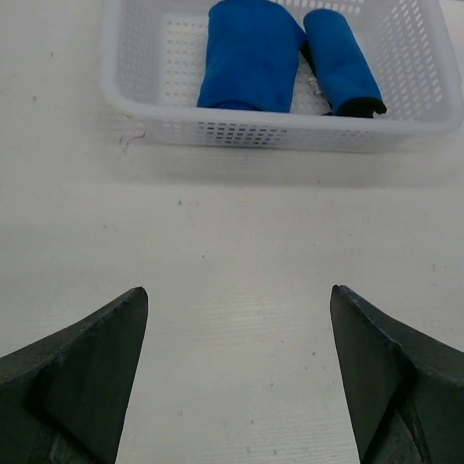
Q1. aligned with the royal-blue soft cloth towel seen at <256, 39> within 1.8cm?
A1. Nope.

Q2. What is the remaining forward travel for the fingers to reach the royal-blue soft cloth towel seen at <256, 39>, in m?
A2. Approximately 0.339m.

